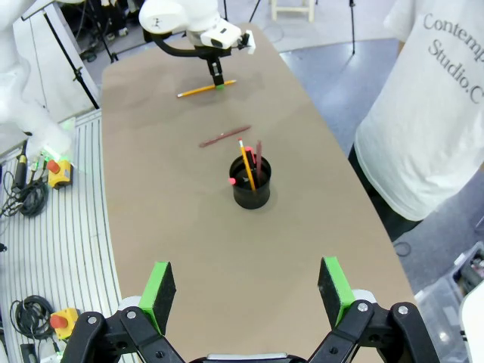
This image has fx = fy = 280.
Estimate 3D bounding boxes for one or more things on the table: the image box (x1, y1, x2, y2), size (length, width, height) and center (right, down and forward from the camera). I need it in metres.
black pen holder: [229, 156, 271, 209]; [0.083, 0.080, 0.093]; [0.019, 0.010, 0.577] m

